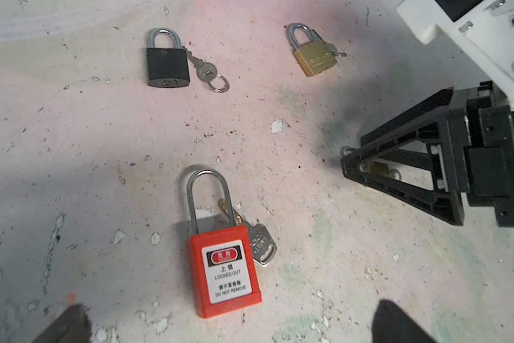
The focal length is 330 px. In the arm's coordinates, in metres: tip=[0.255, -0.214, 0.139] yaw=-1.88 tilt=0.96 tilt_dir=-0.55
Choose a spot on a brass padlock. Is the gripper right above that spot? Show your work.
Brass padlock: pixel (314, 54)
Going straight down, the gripper lands at: (156, 309)
Error right in the image ≈ 0.129 m
Error up in the image ≈ 0.200 m
Image right, in the arm's axes = (cos(yaw), sin(yaw)) = (cos(-1.88), sin(-1.88)) = (-0.304, -0.953)
Image up, in the arm's axes = (-sin(yaw), cos(yaw)) = (0.953, -0.304)
Move = error right × image right + error up × image up = 0.129 × (-0.304, -0.953) + 0.200 × (0.953, -0.304) = (0.151, -0.184) m
Target = tip + move = (0.255, -0.214) + (0.151, -0.184) = (0.406, -0.398) m
Distance to move = √(0.151² + (-0.184)²) = 0.238 m
Lined up (within 0.02 m)? 0.238 ≥ 0.02, so no
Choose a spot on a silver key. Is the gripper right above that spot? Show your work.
Silver key: pixel (206, 68)
Going straight down, the gripper lands at: (156, 309)
Error right in the image ≈ 0.025 m
Error up in the image ≈ 0.169 m
Image right, in the arm's axes = (cos(yaw), sin(yaw)) = (cos(-1.88), sin(-1.88)) = (-0.304, -0.953)
Image up, in the arm's axes = (-sin(yaw), cos(yaw)) = (0.953, -0.304)
Move = error right × image right + error up × image up = 0.025 × (-0.304, -0.953) + 0.169 × (0.953, -0.304) = (0.153, -0.075) m
Target = tip + move = (0.255, -0.214) + (0.153, -0.075) = (0.408, -0.289) m
Distance to move = √(0.153² + (-0.075)²) = 0.170 m
Lined up (within 0.02 m)? 0.170 ≥ 0.02, so no
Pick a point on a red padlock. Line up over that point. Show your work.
Red padlock: pixel (226, 286)
Going straight down, the gripper lands at: (156, 309)
Error right in the image ≈ 0.038 m
Error up in the image ≈ 0.011 m
Image right, in the arm's axes = (cos(yaw), sin(yaw)) = (cos(-1.88), sin(-1.88)) = (-0.304, -0.953)
Image up, in the arm's axes = (-sin(yaw), cos(yaw)) = (0.953, -0.304)
Move = error right × image right + error up × image up = 0.038 × (-0.304, -0.953) + 0.011 × (0.953, -0.304) = (-0.001, -0.040) m
Target = tip + move = (0.255, -0.214) + (-0.001, -0.040) = (0.254, -0.254) m
Distance to move = √((-0.001)² + (-0.040)²) = 0.040 m
Already lined up (within 0.02 m)? 0.040 ≥ 0.02, so no
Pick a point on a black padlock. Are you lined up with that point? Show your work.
Black padlock: pixel (166, 59)
Going straight down, the gripper lands at: (156, 309)
Error right in the image ≈ -0.008 m, ignoring height (the point only appears right of the landing spot because of the viewpoint)
Error up in the image ≈ 0.164 m
Image right, in the arm's axes = (cos(yaw), sin(yaw)) = (cos(-1.88), sin(-1.88)) = (-0.304, -0.953)
Image up, in the arm's axes = (-sin(yaw), cos(yaw)) = (0.953, -0.304)
Move = error right × image right + error up × image up = -0.008 × (-0.304, -0.953) + 0.164 × (0.953, -0.304) = (0.159, -0.042) m
Target = tip + move = (0.255, -0.214) + (0.159, -0.042) = (0.414, -0.256) m
Distance to move = √(0.159² + (-0.042)²) = 0.164 m
Lined up (within 0.02 m)? 0.164 ≥ 0.02, so no
